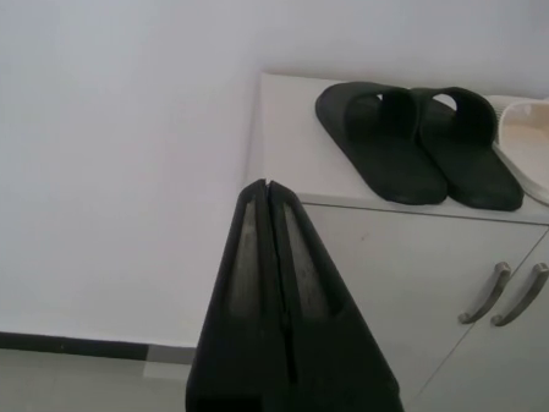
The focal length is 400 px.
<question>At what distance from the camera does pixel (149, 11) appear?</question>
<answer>It's roughly 0.447 meters from the lens.</answer>
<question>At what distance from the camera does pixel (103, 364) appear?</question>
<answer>It's roughly 0.806 meters from the lens.</answer>
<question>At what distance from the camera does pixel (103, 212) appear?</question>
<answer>It's roughly 0.602 meters from the lens.</answer>
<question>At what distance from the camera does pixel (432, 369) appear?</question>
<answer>It's roughly 0.471 meters from the lens.</answer>
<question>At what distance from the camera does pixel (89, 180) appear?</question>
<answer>It's roughly 0.566 meters from the lens.</answer>
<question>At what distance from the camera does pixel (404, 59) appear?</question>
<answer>It's roughly 0.514 meters from the lens.</answer>
